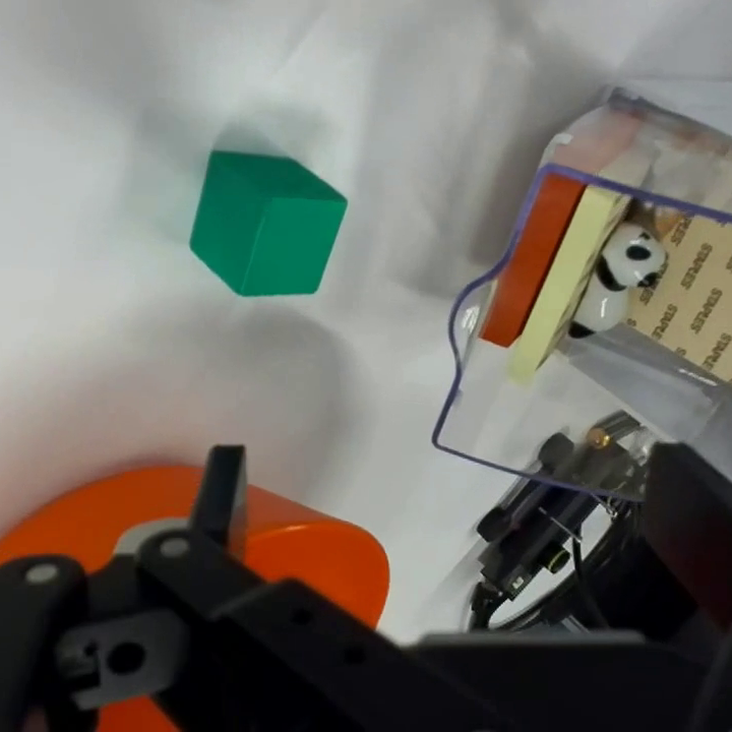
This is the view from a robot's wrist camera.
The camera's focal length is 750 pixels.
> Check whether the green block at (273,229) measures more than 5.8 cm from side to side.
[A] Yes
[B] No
[B] No
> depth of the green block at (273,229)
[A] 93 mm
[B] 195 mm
[B] 195 mm
